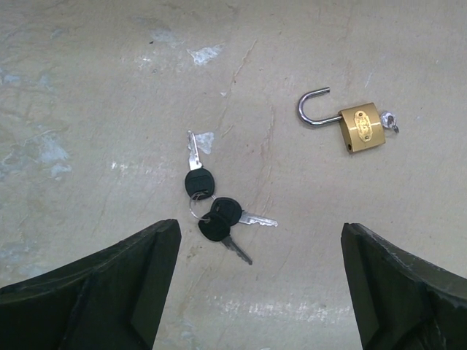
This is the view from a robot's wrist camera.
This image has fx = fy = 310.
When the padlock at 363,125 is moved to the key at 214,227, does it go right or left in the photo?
Left
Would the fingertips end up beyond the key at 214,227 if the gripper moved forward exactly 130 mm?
Yes
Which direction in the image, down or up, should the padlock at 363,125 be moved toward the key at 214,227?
Down
